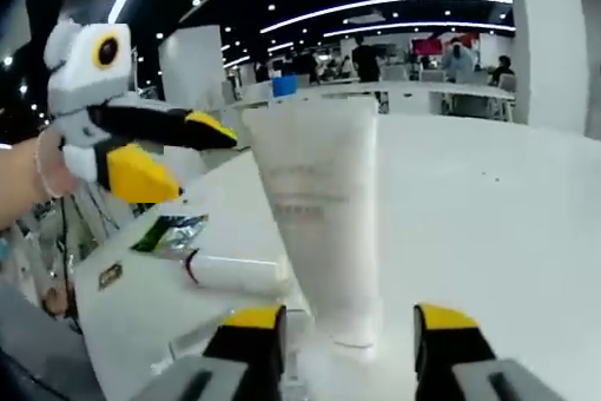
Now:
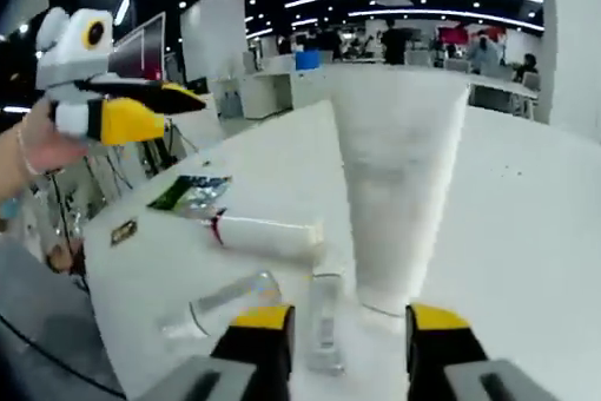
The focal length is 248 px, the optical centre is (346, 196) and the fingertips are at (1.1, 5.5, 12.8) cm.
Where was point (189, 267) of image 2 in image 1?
[168, 307]
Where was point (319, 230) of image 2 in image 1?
[283, 268]
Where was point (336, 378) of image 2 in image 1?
out of view
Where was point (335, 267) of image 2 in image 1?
[301, 302]
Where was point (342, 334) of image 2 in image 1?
[309, 367]
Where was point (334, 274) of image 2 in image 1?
[300, 309]
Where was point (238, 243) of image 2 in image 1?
[212, 282]
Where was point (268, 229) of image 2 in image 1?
[239, 267]
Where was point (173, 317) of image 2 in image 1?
[156, 355]
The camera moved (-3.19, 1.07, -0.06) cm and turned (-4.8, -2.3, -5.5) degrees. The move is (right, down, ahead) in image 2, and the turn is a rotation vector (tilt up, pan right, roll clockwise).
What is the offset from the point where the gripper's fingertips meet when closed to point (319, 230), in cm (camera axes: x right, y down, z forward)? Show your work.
In image 1: (283, 268)
Lens distortion: too large to triangulate
Depth by eye ≈ 25.6 cm
Right of the camera = (x − centre x) × depth / focal length = (319 − 346) × 25.6 / 248 = -2.8 cm
Down from the camera = (y − centre y) × depth / focal length = (230 − 196) × 25.6 / 248 = 3.5 cm
From the fingertips = (right, down, depth) − fingertips = (-2.8, 3.5, 25.6) − (1.1, 5.5, 12.8) = (-3.9, -2.0, 12.8) cm
Between the fingers? no
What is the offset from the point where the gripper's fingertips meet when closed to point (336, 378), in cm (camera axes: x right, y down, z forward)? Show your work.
In image 1: out of view, so can't triangulate
Depth by eye ≈ 14.8 cm
Right of the camera ≈ -0.7 cm
Down from the camera ≈ 13.5 cm
From the fingertips = (right, down, depth) − fingertips = (-0.7, 13.5, 14.8) − (1.1, 5.5, 12.8) = (-1.8, 8.0, 2.0) cm
Between the fingers? no
